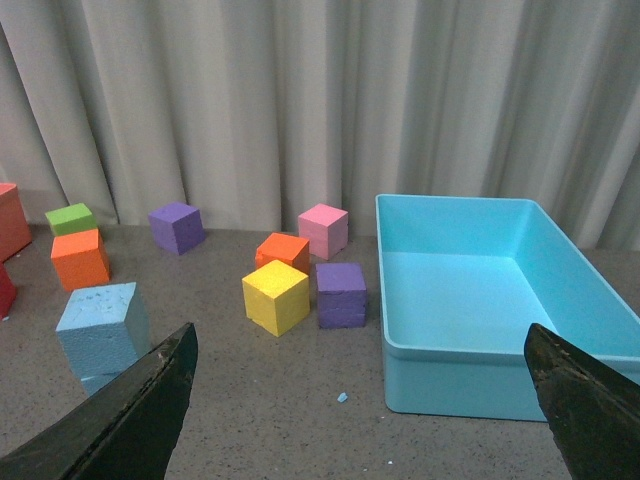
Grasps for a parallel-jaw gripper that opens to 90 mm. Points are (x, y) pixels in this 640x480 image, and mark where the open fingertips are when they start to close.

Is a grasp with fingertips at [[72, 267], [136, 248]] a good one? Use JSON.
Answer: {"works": false, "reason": "finger_hits_object"}

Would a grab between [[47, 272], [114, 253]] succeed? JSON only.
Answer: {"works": true}

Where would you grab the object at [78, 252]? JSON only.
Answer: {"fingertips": [[51, 267], [112, 253]]}

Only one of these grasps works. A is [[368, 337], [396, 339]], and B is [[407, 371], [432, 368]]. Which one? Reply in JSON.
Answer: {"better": "A", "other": "too_narrow"}

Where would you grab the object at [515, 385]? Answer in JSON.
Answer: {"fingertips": [[370, 342], [394, 338]]}

